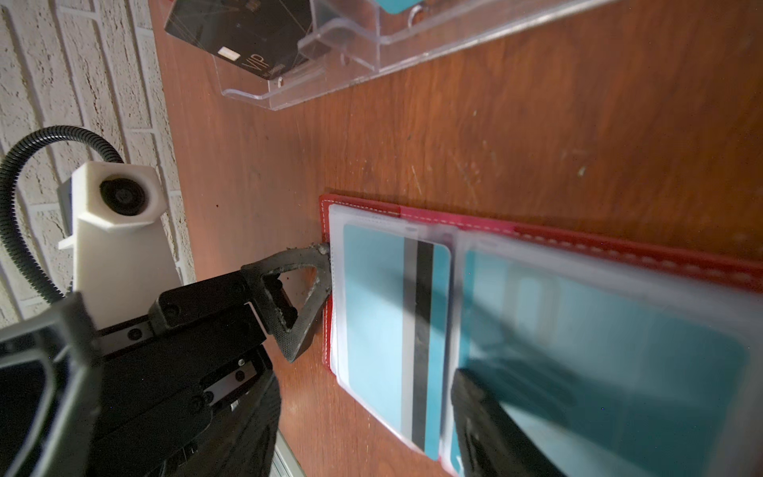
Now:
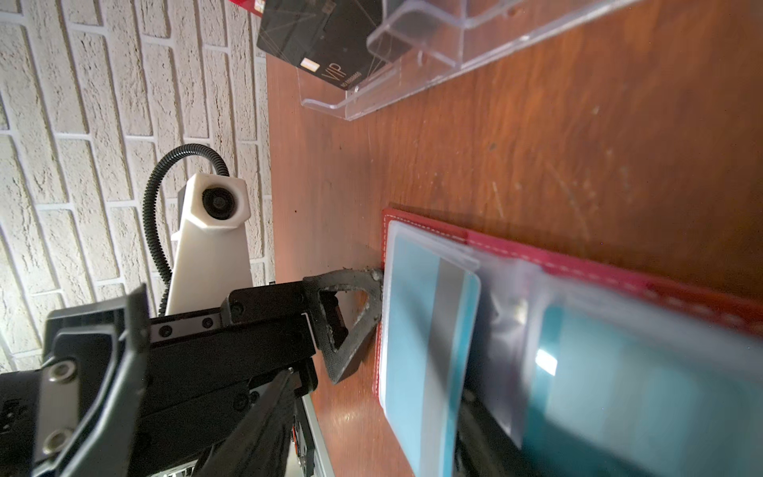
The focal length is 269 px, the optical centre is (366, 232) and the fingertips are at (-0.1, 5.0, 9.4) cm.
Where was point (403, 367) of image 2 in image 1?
[362, 330]
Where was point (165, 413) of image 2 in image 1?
[113, 435]
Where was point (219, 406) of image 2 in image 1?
[173, 414]
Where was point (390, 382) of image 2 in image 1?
[350, 348]
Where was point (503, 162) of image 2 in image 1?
[418, 150]
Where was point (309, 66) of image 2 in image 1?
[228, 55]
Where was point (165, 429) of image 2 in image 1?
[120, 449]
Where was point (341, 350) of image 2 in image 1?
[295, 328]
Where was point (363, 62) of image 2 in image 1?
[284, 53]
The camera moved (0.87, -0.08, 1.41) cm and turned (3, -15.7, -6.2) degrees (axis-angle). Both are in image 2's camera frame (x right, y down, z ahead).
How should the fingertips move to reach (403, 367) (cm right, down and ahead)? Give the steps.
Match in image 1: (362, 330)
Lens distortion: small, but non-square pixels can throw off triangulation
Estimated depth: about 11.3 cm
Right of the camera: about 1.6 cm
Down from the camera: about 5.3 cm
Offset = (right, down, depth) - fingertips = (1.6, 5.3, 11.3) - (-0.1, 5.0, 9.4) = (1.7, 0.3, 1.9) cm
Between the fingers? no
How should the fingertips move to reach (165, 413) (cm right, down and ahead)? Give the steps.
Match in image 1: (113, 435)
Lens distortion: small
Without the rotation = (113, 435) rotated by (-3, 15.7, 6.2) degrees = (204, 395)
Parallax in x = 204 - 165 = 39 px
Pixels from centre = 204 - 366 = -162 px
Depth = (focal length * move right - pixels from centre * move ahead) / parallax = (269 * 0.87 - (-162) * 1.41) / 39 = (234.03 - (-228.42)) / 39 = 462.45 / 39 = 11.9 cm
Right of the camera: about -8.9 cm
Down from the camera: about 7.6 cm
Offset = (right, down, depth) - fingertips = (-8.9, 7.6, 11.9) - (-0.1, 5.0, 9.4) = (-8.8, 2.6, 2.5) cm
Between the fingers? no
